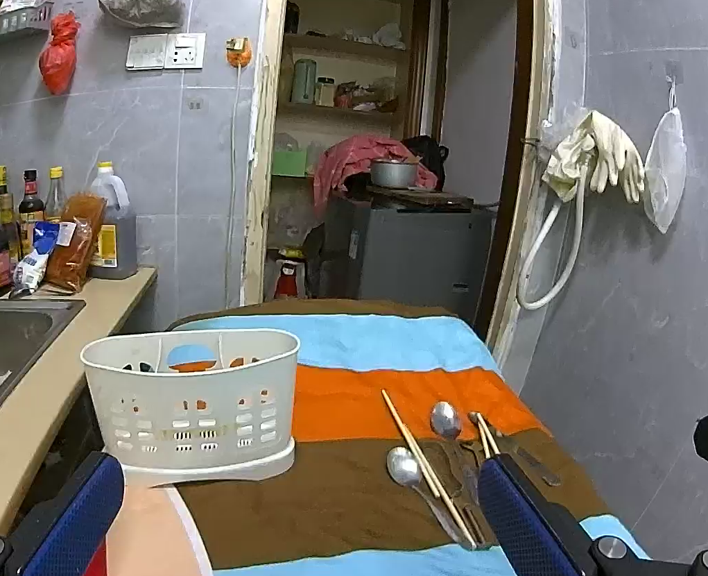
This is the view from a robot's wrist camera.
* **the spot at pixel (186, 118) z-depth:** 84 centimeters
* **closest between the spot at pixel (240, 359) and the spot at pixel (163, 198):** the spot at pixel (240, 359)
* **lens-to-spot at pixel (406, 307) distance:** 79 centimeters
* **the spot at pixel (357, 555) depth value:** 29 centimeters
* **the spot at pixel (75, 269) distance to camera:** 72 centimeters
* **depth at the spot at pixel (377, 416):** 49 centimeters
